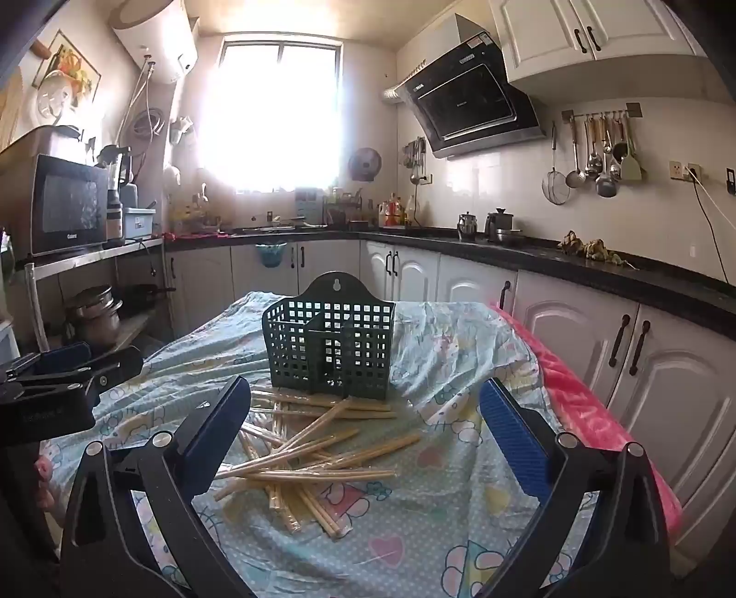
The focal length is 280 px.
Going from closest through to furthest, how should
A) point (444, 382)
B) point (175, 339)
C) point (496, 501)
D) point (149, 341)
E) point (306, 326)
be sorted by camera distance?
point (496, 501) < point (306, 326) < point (444, 382) < point (149, 341) < point (175, 339)

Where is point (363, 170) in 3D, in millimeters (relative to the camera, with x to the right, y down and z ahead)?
(-20, -1113, 2214)

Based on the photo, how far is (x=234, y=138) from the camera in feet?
6.031

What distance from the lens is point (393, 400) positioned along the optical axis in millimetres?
373

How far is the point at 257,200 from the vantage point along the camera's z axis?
2.019m

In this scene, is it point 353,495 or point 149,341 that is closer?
point 353,495

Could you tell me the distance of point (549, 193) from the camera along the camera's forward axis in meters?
1.049

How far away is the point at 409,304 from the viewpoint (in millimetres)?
790

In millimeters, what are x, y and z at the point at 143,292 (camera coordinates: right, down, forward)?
(-1201, -52, 1185)

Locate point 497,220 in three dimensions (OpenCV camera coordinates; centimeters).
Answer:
(65.8, -40.7, 125.6)

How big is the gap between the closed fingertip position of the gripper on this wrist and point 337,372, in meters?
0.257

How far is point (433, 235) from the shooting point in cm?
140.6

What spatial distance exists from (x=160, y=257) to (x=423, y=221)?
1.850 metres

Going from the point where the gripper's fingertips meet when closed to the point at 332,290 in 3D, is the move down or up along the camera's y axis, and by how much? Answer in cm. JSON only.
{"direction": "up", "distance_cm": 5.4}

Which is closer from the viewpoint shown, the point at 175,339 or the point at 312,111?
the point at 175,339

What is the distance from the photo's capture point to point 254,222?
6.678ft

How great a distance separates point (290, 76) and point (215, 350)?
8.344ft

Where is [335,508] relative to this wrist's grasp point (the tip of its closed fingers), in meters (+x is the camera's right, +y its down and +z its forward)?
(-0.028, 0.149, 0.073)

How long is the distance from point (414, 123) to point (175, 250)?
2.048 meters

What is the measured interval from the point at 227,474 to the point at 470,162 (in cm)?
186.2

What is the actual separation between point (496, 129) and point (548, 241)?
0.650m

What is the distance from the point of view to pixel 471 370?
1.442ft

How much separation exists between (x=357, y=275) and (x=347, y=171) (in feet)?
3.203

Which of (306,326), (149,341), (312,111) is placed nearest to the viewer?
(306,326)

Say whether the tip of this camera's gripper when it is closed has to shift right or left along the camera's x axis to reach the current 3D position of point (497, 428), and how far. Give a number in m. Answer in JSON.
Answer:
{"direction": "right", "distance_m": 0.048}

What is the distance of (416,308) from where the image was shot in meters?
0.758

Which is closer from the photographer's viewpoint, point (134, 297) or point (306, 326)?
point (306, 326)
